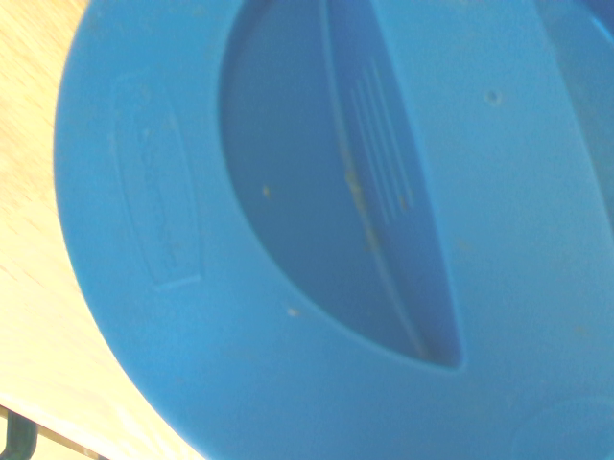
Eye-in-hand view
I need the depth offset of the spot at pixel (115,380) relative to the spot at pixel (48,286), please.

It's 70 mm farther away.

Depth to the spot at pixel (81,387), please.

Roughly 410 mm from the viewpoint.

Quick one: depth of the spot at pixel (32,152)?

About 294 mm.

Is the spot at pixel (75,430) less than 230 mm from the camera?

nope

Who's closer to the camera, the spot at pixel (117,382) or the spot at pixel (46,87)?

The spot at pixel (46,87).

